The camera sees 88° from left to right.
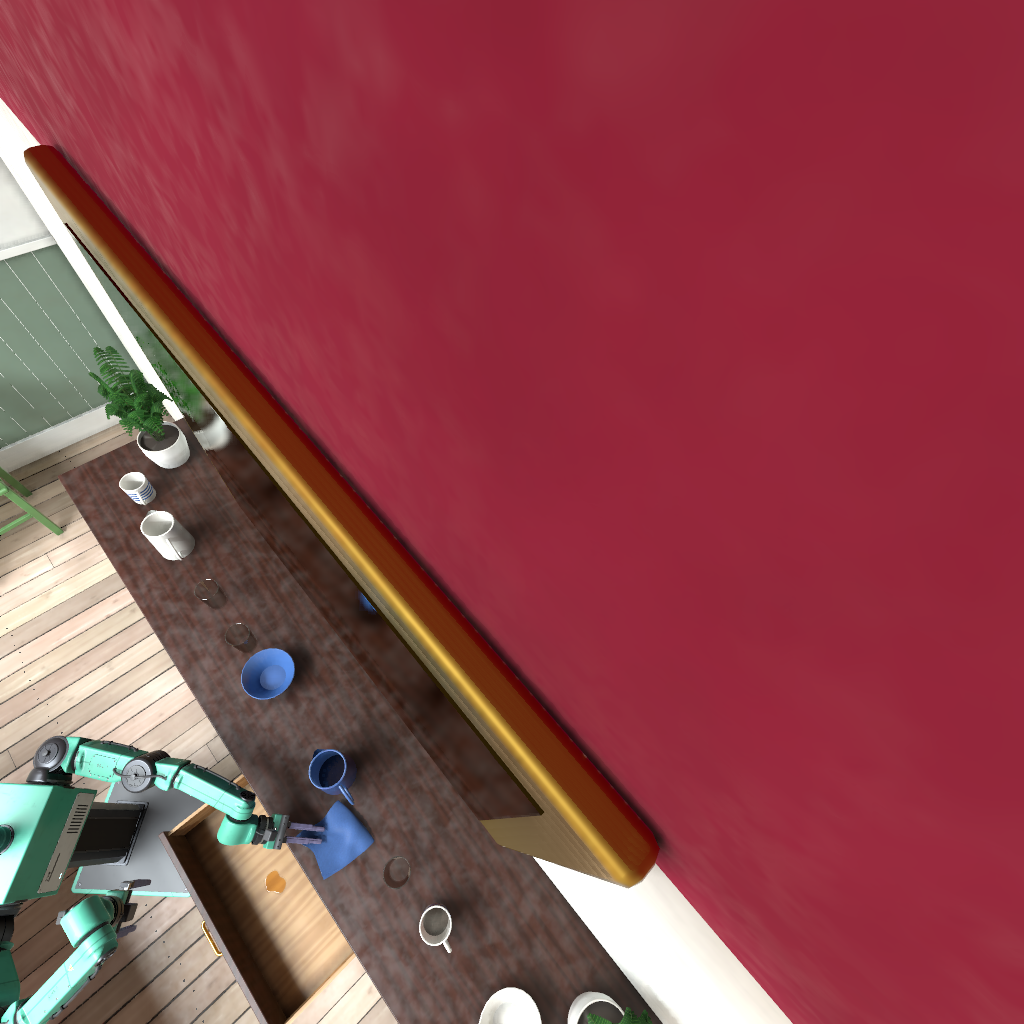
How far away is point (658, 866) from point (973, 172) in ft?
2.215

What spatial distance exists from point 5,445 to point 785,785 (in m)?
4.007

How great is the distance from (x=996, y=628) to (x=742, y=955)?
0.570 metres

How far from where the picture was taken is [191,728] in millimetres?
2502

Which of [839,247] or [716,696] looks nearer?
[839,247]

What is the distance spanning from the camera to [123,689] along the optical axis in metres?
2.551

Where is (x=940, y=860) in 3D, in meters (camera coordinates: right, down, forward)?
(0.192, 0.156, 0.237)

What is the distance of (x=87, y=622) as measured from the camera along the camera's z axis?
2684mm

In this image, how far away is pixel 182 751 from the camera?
2.451m

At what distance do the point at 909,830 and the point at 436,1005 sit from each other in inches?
64.61

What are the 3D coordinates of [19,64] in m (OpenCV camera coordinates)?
(-0.757, -0.688, 0.815)

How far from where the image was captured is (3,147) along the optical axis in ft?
5.982

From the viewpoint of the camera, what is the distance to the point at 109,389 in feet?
5.642

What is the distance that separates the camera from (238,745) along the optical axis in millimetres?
1613

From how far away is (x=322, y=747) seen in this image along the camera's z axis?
163.8 centimetres

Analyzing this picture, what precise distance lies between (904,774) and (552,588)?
0.732 ft

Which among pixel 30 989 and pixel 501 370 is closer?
pixel 501 370

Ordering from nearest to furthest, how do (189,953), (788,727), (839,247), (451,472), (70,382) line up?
(839,247) → (788,727) → (451,472) → (189,953) → (70,382)

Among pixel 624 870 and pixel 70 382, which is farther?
pixel 70 382

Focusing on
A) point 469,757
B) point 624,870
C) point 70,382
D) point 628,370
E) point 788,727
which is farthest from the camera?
point 70,382

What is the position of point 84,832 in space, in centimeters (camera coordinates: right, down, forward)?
(-143.2, 107.3, 177.6)

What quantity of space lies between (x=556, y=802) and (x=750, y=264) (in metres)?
0.527

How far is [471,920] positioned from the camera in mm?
1468
